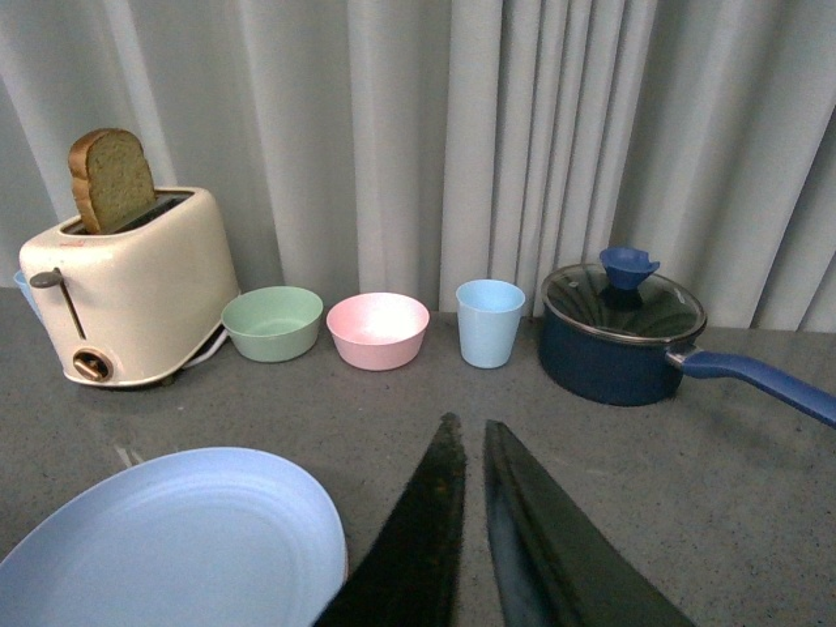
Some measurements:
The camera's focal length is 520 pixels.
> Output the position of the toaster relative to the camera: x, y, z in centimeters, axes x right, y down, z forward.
-27.2, -1.9, 49.2
